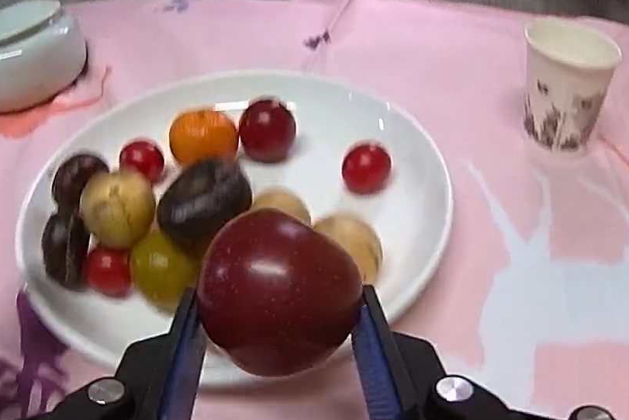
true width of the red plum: 38 mm
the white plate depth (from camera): 287 mm
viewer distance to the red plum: 99 mm
